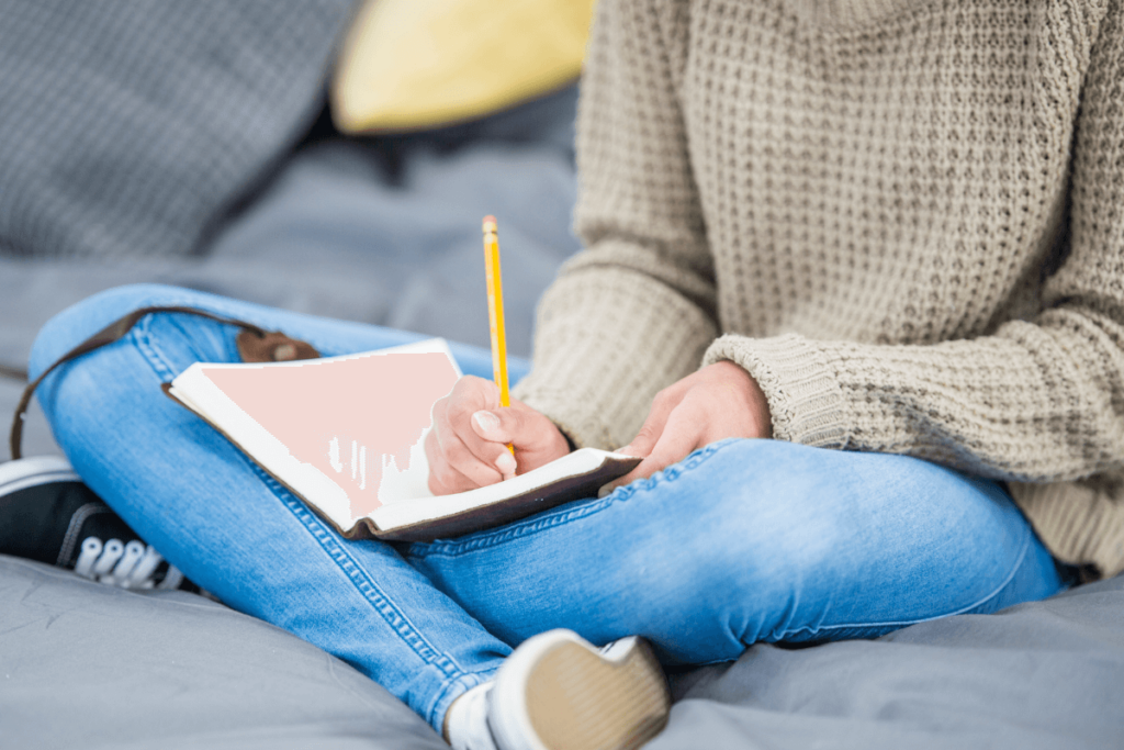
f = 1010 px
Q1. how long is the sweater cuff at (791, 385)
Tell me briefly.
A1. Roughly 0.102 meters.

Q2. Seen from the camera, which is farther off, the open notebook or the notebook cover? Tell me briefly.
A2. The open notebook is farther.

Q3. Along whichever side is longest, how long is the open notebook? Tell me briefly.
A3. It's about 0.287 meters long.

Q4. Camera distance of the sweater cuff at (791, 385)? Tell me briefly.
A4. Approximately 0.641 meters.

